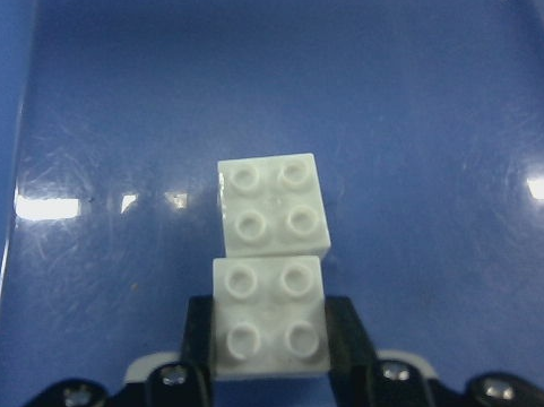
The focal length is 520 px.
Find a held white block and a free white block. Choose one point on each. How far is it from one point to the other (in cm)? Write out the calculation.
Held white block: at (270, 303), depth ≈ 14.6 cm
Free white block: at (274, 211), depth ≈ 16.1 cm
Offset across the image ≈ 2.4 cm
Depth offset = 16.1 - 14.6 = 1.5 cm
Straight-line distance = sqrt(offset across the image^2 + depth offset^2) = sqrt(2.4^2 + 1.5^2) = 2.8 cm
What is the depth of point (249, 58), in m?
0.215
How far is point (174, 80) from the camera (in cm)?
21.0
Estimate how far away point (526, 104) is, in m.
0.205
